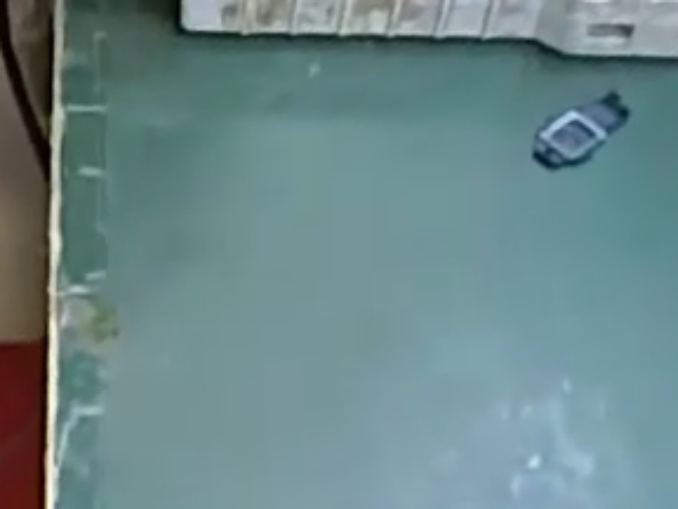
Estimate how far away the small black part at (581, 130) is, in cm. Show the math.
Edge pixels: (532, 156), (628, 108)
Physical size ≈ 3.5 cm
Size in the image = sqrt((628 - 532)^2 + (156 - 108)^2) = 107 px
Focal length ≈ 1460 px
Distance = focal length * physical size / size in the image = 1460 * 3.5 / 107 = 47.8 cm
